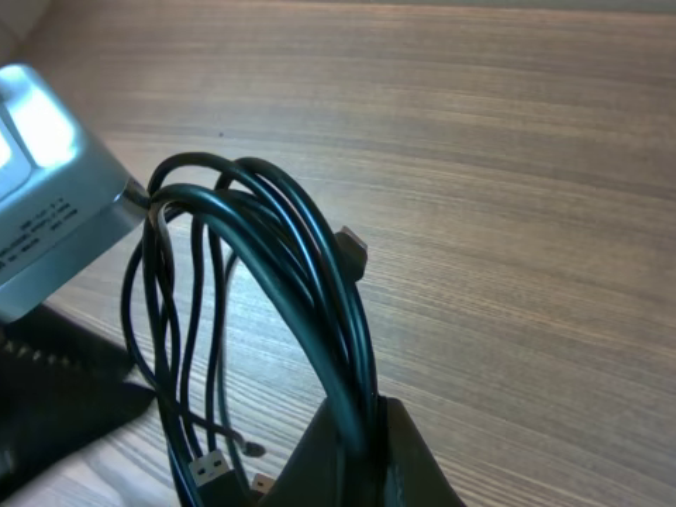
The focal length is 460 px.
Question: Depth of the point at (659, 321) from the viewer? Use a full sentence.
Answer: Measured from the camera, the point at (659, 321) is 0.363 metres away.

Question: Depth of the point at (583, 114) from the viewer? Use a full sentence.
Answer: Measured from the camera, the point at (583, 114) is 0.459 metres away.

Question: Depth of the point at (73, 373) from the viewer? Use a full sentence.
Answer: Measured from the camera, the point at (73, 373) is 0.149 metres away.

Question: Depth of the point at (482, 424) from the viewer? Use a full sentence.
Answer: Measured from the camera, the point at (482, 424) is 0.373 metres away.

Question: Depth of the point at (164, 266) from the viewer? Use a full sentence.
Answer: Measured from the camera, the point at (164, 266) is 0.160 metres away.

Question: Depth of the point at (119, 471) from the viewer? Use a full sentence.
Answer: Measured from the camera, the point at (119, 471) is 0.451 metres away.

